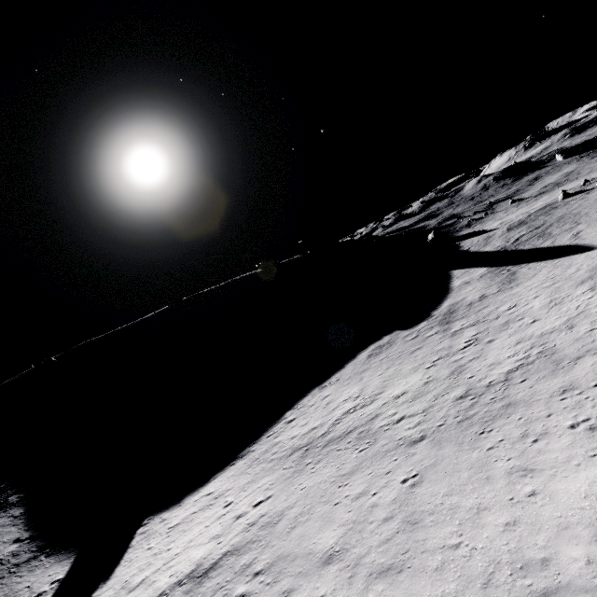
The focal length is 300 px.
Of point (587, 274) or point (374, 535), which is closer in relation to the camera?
point (374, 535)

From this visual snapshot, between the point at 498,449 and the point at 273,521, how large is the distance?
11074 millimetres

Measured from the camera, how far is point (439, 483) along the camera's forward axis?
37.9ft

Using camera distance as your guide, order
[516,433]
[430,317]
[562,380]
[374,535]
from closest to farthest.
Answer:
[374,535] < [516,433] < [562,380] < [430,317]

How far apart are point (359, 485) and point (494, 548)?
6.43 metres

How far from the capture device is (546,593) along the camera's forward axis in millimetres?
6941

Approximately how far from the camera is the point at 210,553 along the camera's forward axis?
51.4 ft

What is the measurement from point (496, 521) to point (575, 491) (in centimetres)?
240

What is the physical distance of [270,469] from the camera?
2092 cm

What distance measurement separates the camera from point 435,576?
8.48m

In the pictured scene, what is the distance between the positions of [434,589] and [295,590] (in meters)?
5.08

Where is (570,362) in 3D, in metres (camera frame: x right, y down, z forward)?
(13.30, 3.13, 14.60)

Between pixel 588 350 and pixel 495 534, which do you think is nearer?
pixel 495 534

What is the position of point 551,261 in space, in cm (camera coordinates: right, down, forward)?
(2565, -373, 3023)

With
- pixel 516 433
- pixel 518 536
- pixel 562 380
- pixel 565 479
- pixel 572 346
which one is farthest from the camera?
pixel 572 346

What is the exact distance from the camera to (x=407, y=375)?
22.9 meters

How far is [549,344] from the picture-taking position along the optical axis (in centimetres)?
1708

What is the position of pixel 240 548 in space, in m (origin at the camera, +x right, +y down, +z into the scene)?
(-2.86, 12.24, 14.64)

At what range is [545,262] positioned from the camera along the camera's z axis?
30984mm

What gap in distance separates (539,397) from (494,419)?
216 centimetres

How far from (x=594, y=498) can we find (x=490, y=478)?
9.36 ft

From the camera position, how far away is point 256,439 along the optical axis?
27.5 meters
